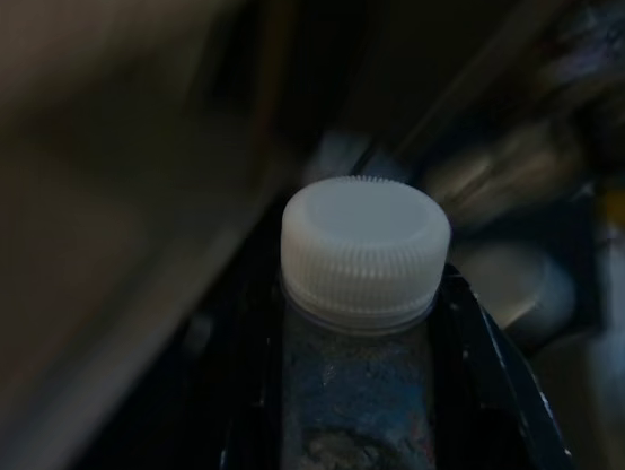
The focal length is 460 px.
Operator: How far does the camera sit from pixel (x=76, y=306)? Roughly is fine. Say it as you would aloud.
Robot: eight hundred fifty-three millimetres
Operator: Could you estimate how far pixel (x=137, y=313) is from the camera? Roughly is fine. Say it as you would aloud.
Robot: eight hundred eighty-six millimetres
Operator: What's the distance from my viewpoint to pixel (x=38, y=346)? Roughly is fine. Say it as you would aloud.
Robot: eight hundred twenty-one millimetres
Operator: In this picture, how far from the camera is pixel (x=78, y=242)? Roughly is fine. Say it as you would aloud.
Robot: eight hundred eighty-seven millimetres
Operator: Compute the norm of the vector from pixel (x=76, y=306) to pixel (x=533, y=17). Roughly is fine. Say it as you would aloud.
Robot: nine hundred ninety-three millimetres
